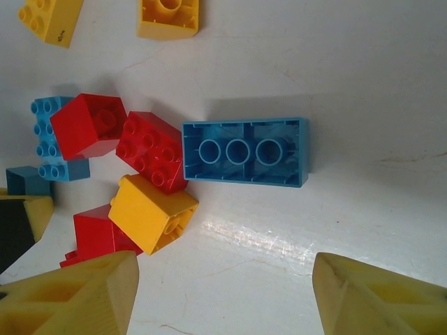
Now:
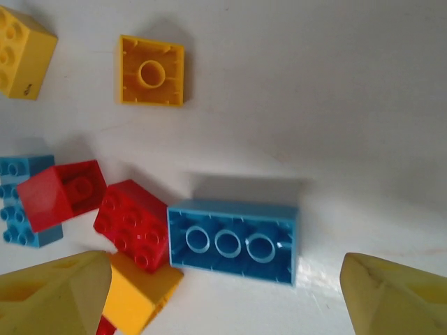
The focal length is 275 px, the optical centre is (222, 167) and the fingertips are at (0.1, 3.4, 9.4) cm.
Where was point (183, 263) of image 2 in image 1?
[196, 177]
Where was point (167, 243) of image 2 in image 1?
[181, 161]
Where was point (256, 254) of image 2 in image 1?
[265, 159]
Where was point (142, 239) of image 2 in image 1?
[159, 159]
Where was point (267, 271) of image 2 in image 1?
[276, 177]
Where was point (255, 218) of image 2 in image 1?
[264, 121]
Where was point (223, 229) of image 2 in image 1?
[234, 139]
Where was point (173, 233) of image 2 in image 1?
[187, 147]
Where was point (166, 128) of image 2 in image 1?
[183, 58]
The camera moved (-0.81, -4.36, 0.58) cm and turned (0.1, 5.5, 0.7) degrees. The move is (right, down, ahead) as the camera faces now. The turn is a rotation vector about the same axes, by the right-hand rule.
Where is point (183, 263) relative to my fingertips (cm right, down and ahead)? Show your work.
In image 1: (196, 177)
Lens distortion: small
Corrected for the turn = (196, 177) rotated by (-0.1, -5.5, -0.7) degrees = (169, 178)
Disparity in y = 178 - 263 = -85 px
Pixels from centre = 178 - 167 = 11 px
Depth = (focal length * move down - pixels from centre * move ahead) / disparity = (275 * (-4.36) - 11 * 0.58) / (-85) = (-1199 - 6.38) / (-85) = -1205.38 / (-85) = 14.2 cm
Right of the camera = (x - centre x) * depth / focal length = (183 - 222) * 14.2 / 275 = -2.0 cm
Down from the camera = (y - centre y) * depth / focal length = (263 - 167) * 14.2 / 275 = 5.0 cm
From the fingertips = (right, down, depth) - fingertips = (-2.0, 5.0, 14.2) - (0.1, 3.4, 9.4) = (-2.1, 1.6, 4.8) cm
Between the fingers? no
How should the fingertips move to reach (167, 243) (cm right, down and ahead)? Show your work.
In image 1: (181, 161)
Lens distortion: small
Corrected for the turn = (181, 161) rotated by (-0.1, -5.5, -0.7) degrees = (153, 162)
Disparity in y = 162 - 243 = -81 px
Pixels from centre = 162 - 167 = -5 px
Depth = (focal length * move down - pixels from centre * move ahead) / disparity = (275 * (-4.36) - (-5) * 0.58) / (-81) = (-1199 - (-2.9)) / (-81) = -1196.1 / (-81) = 14.8 cm
Right of the camera = (x - centre x) * depth / focal length = (167 - 222) * 14.8 / 275 = -3.0 cm
Down from the camera = (y - centre y) * depth / focal length = (243 - 167) * 14.8 / 275 = 4.1 cm
From the fingertips = (right, down, depth) - fingertips = (-3.0, 4.1, 14.8) - (0.1, 3.4, 9.4) = (-3.1, 0.7, 5.4) cm
Between the fingers? no
